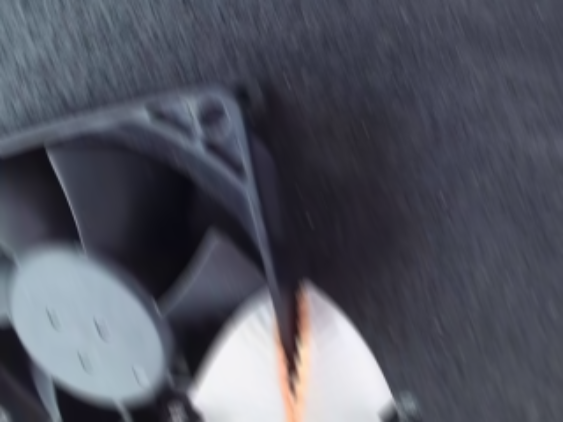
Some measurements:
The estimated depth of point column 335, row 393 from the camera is 0.114 metres.
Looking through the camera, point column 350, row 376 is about 0.116 metres away.
